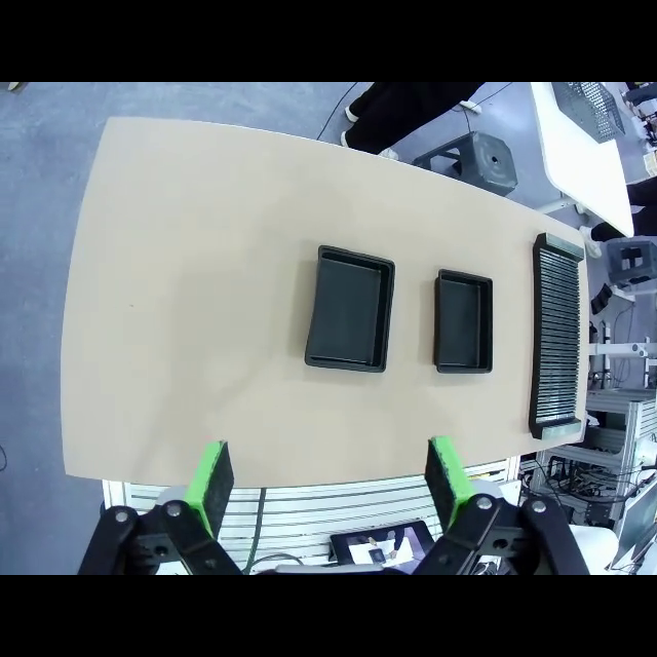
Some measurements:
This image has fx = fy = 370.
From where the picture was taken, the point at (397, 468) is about 0.641m away.
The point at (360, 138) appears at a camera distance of 1.478m.
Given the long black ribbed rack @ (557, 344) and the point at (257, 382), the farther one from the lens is the long black ribbed rack @ (557, 344).
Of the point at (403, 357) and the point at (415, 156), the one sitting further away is the point at (415, 156).
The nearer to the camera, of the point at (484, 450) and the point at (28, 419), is the point at (484, 450).
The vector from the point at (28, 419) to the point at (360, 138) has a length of 1.826m.
